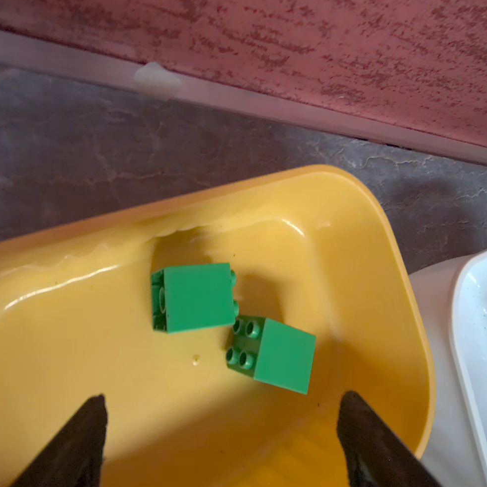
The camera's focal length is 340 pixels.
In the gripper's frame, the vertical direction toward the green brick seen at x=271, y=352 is down.
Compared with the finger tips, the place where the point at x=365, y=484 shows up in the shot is lower.
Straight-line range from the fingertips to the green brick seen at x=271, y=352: 0.101 m.
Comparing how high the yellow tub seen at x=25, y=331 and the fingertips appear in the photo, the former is higher.
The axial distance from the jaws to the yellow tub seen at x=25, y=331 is 0.066 m.
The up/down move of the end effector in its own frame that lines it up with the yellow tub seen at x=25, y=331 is 0.033 m down.
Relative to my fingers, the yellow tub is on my left.
